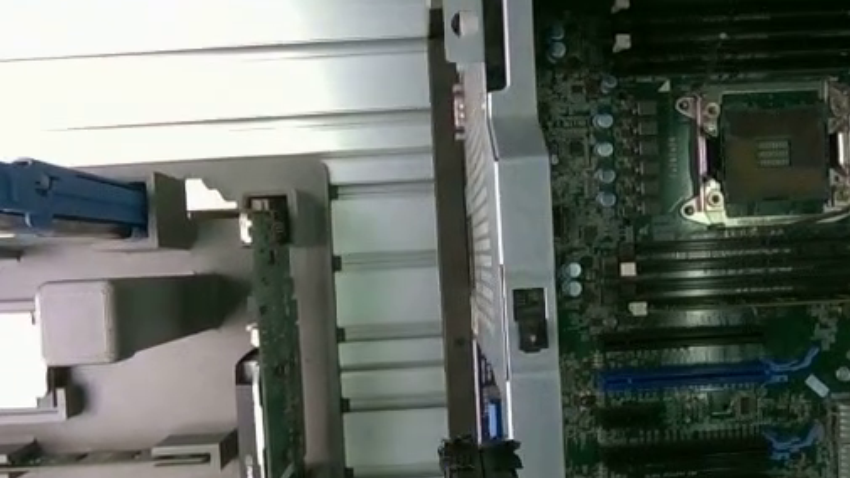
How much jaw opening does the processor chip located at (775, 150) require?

5.8 cm

